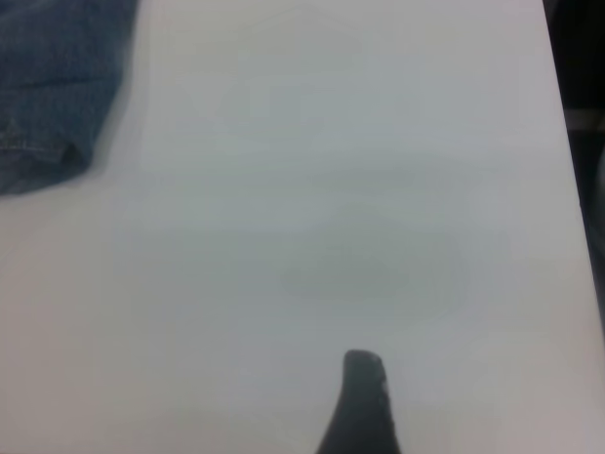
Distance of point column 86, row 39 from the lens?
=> 49.4 cm
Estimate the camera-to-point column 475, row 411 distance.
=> 36.9 cm
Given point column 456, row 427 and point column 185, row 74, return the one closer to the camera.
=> point column 456, row 427
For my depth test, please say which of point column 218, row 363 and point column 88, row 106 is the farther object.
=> point column 88, row 106
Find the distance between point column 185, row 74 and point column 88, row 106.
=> 8.2 cm
